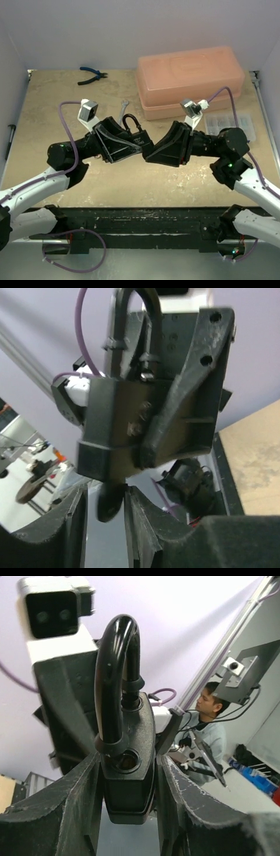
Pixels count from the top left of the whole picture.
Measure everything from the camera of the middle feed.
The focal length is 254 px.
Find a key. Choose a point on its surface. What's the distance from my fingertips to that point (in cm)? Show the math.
Where the fingertips would meet: pixel (107, 476), depth ≈ 14.8 cm
Key: pixel (110, 504), depth ≈ 13.3 cm
Forward = object depth - fingertip depth = 13.3 - 14.8 = -1.5 cm
Right of the fingertips ≈ 0.2 cm
Down from the fingertips ≈ 1.2 cm
Distance = sqrt(forward^2 + right^2 + down^2) = sqrt((-1.5)^2 + 0.2^2 + 1.2^2) = 1.9 cm
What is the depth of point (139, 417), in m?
0.129
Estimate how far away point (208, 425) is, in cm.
18.0
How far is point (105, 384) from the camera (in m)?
0.112
